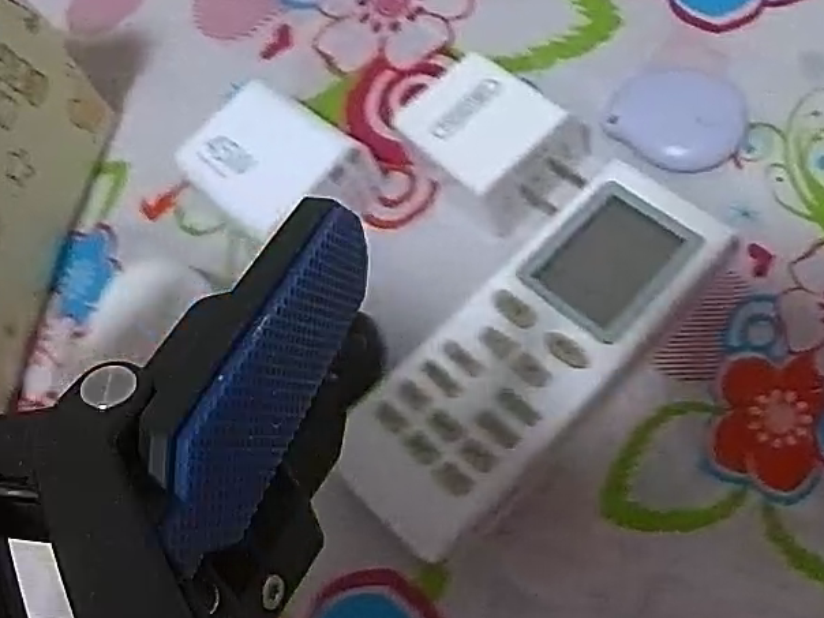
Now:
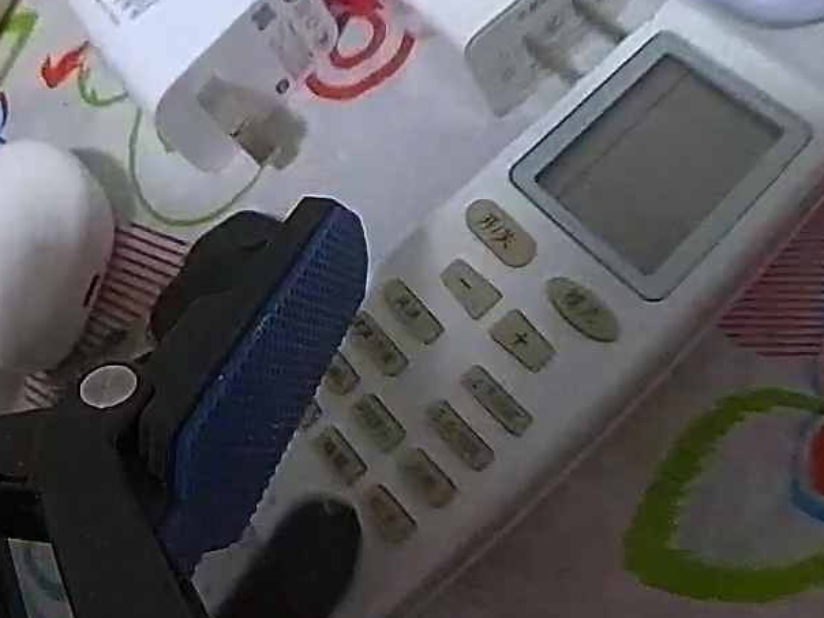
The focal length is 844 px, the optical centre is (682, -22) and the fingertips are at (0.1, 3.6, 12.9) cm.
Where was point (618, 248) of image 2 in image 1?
[585, 313]
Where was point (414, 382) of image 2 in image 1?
[466, 400]
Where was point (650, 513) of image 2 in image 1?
[614, 479]
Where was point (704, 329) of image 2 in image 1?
[641, 363]
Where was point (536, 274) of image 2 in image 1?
[537, 331]
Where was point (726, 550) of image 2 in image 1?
[662, 500]
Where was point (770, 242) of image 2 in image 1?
[679, 309]
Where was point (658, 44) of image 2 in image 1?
[607, 189]
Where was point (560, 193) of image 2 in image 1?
[547, 282]
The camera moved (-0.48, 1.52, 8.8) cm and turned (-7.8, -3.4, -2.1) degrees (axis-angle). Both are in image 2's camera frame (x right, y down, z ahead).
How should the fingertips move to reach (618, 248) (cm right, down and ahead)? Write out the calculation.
In image 1: (585, 313)
Lens distortion: too large to triangulate
Estimated depth: about 12.6 cm
Right of the camera: about -1.0 cm
Down from the camera: about 4.2 cm
Offset = (right, down, depth) - fingertips = (-1.0, 4.2, 12.6) - (0.1, 3.6, 12.9) = (-1.1, 0.6, -0.3) cm
Between the fingers? yes
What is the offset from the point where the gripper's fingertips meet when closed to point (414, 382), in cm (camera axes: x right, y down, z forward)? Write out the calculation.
In image 1: (466, 400)
Lens distortion: too large to triangulate
Estimated depth: about 11.2 cm
Right of the camera: about -4.1 cm
Down from the camera: about 6.1 cm
Offset = (right, down, depth) - fingertips = (-4.1, 6.1, 11.2) - (0.1, 3.6, 12.9) = (-4.2, 2.5, -1.7) cm
Between the fingers? no
